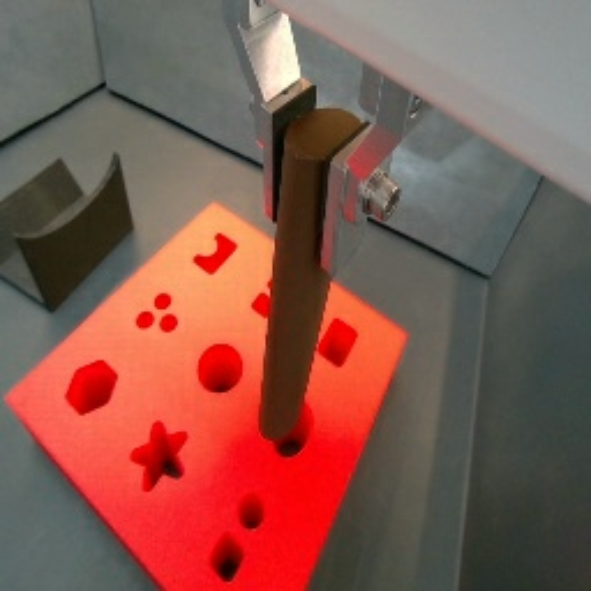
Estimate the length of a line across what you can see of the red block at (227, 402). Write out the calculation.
True size ≈ 22.4 cm
Edges: (121, 290), (334, 514)
Apparent size = √((334 − 121)² + (514 − 290)²) = 309 px
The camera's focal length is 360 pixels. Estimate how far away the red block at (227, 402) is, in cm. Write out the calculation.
Distance from the camera = focal length × true size ÷ apparent size = 360 × 22.4 ÷ 309 = 26.1 cm
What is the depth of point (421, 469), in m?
0.312
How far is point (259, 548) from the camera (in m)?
0.225
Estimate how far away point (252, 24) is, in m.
0.112
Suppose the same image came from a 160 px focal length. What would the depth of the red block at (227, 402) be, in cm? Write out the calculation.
Distance from the camera = focal length × true size ÷ apparent size = 160 × 22.4 ÷ 309 = 11.6 cm
